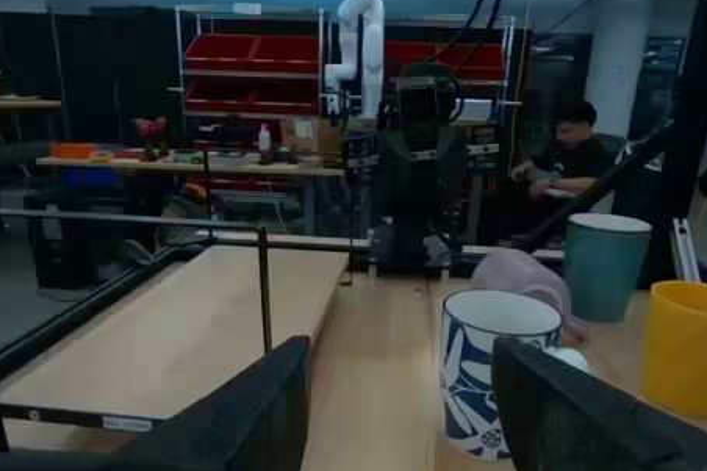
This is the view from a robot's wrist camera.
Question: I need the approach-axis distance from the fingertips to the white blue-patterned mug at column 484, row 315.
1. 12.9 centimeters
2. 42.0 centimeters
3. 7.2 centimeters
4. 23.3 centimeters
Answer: 4. 23.3 centimeters

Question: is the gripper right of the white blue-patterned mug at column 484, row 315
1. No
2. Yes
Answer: 1. No

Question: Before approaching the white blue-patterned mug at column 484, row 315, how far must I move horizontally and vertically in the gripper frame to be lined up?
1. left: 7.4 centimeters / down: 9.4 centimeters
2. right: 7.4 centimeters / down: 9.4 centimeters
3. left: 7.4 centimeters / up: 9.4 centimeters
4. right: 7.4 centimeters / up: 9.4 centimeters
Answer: 2. right: 7.4 centimeters / down: 9.4 centimeters

